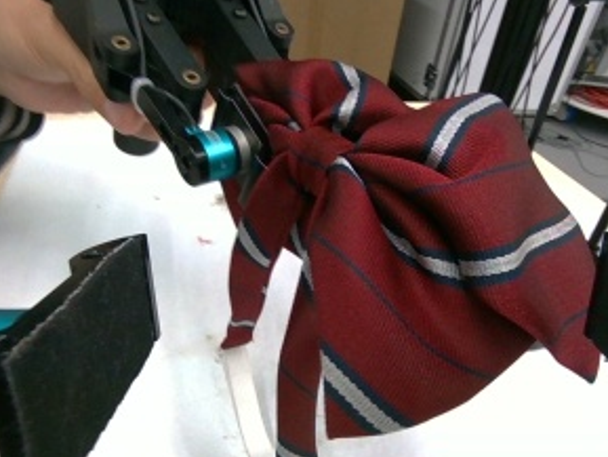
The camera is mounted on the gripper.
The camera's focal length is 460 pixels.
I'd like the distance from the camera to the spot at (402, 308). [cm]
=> Close to 9.3 cm.
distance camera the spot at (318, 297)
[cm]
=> The camera is 9.5 cm from the spot at (318, 297).
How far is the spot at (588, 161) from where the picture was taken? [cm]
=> About 213.0 cm.
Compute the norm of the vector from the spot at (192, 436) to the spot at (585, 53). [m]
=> roughly 3.020 m
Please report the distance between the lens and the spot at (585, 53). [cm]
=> About 250.7 cm.
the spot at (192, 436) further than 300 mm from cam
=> no
